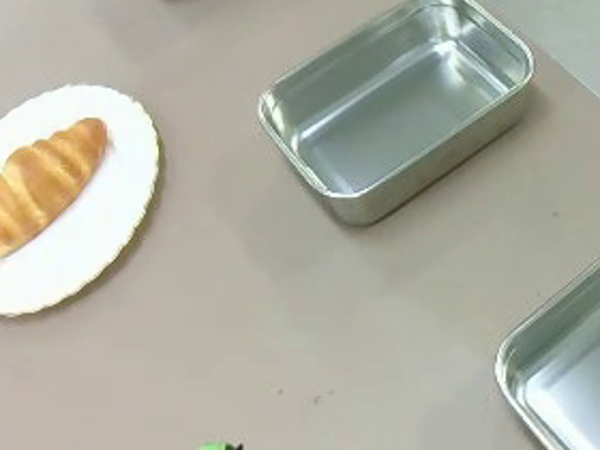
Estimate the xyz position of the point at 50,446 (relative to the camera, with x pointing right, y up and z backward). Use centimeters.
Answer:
(-18.9, -16.1, -54.0)

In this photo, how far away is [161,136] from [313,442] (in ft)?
0.99

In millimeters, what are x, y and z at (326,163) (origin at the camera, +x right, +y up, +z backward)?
(20, 47, -591)

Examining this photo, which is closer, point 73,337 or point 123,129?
point 73,337

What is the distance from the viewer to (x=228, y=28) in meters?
0.70

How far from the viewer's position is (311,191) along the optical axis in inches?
23.03

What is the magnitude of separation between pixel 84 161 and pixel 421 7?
302 millimetres

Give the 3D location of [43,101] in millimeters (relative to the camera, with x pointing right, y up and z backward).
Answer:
(-243, 115, -697)

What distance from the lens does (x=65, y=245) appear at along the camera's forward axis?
613 millimetres

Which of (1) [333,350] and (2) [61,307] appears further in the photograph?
(2) [61,307]

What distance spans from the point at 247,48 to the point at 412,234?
0.814ft

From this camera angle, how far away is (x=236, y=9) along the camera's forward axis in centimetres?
70.9

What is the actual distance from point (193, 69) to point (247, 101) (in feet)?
0.24

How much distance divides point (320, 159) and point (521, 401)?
25.0 centimetres

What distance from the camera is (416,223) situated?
548mm

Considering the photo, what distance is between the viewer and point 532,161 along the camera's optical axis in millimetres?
548

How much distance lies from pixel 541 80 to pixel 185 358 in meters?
0.34

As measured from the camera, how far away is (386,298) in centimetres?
52.7

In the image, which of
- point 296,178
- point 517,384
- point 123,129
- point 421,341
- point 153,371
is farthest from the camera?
point 123,129

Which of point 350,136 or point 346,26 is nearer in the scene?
point 350,136

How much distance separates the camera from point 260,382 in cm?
52.1

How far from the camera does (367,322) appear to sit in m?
0.52

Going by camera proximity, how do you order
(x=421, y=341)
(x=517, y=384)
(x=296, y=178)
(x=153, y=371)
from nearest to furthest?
(x=517, y=384) → (x=421, y=341) → (x=153, y=371) → (x=296, y=178)
